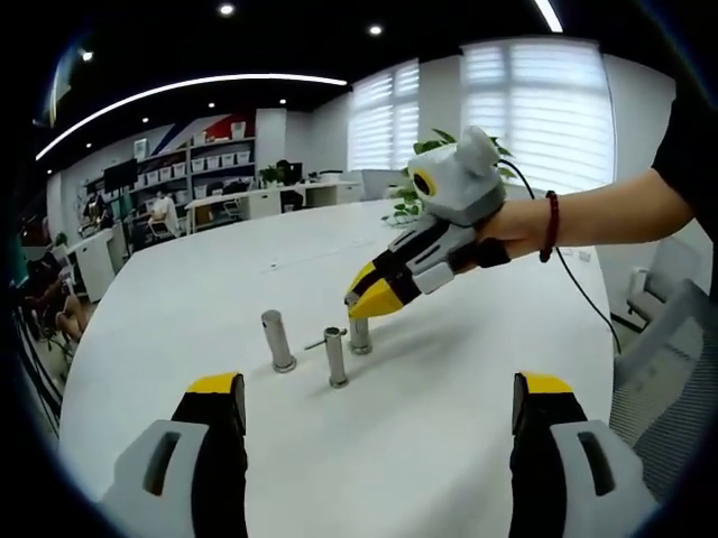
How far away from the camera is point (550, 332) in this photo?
264mm

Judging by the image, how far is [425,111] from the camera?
265.1 centimetres

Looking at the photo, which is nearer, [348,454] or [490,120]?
[348,454]

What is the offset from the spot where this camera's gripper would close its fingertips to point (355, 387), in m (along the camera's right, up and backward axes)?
(-0.021, -0.051, -0.091)

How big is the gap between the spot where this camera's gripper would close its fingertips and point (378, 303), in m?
0.097

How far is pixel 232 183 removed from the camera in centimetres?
325.6

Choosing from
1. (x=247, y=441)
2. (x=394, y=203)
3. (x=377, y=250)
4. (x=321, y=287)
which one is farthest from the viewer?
(x=394, y=203)

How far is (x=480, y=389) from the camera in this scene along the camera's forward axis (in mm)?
196

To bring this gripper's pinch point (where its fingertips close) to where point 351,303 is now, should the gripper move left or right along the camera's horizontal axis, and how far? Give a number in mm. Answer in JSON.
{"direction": "left", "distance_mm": 24}

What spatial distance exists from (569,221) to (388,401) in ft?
0.788

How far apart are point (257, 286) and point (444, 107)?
10.330 feet

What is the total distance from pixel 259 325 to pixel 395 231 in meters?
0.525

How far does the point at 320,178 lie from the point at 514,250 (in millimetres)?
4097

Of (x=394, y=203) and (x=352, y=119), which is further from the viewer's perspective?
(x=352, y=119)

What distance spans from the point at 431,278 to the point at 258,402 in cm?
19.4

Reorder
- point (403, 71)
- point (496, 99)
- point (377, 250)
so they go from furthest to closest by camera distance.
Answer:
point (403, 71) > point (496, 99) > point (377, 250)

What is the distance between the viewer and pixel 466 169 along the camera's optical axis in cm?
16.9

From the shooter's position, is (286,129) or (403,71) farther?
(286,129)

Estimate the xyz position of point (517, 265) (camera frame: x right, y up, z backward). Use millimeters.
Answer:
(345, 16, -493)

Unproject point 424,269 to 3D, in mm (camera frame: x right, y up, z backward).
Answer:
(42, 2, -193)

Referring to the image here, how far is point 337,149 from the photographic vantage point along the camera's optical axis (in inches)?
182.90

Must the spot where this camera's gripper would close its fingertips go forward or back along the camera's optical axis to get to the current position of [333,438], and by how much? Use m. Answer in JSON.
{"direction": "forward", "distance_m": 0.038}

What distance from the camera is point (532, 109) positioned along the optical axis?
158.7cm

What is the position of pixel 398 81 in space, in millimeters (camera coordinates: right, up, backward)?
(412, 3081, -2903)

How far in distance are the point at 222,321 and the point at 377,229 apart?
0.549 metres

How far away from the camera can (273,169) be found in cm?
320.4

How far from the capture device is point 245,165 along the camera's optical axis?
438.9 cm
